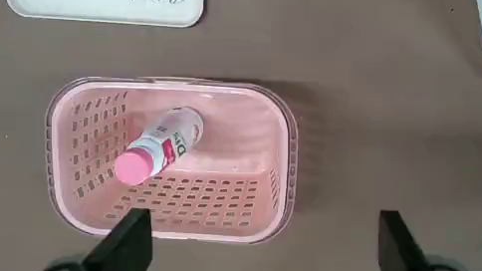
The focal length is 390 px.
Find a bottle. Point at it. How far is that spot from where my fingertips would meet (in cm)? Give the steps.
Where the fingertips would meet: at (268, 215), depth ≈ 15.6 cm
Bottle: at (157, 145), depth ≈ 45.8 cm
Forward = object depth − fingertip depth = 45.8 − 15.6 = 30.2 cm
Right of the fingertips ≈ -14.7 cm
Down from the fingertips ≈ 1.6 cm
Straight-line distance = √(forward² + right² + down²) = √(30.2² + (-14.7)² + 1.6²) = 33.6 cm
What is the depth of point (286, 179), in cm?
45.6
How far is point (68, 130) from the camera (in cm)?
47.3
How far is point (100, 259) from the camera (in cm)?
10.7
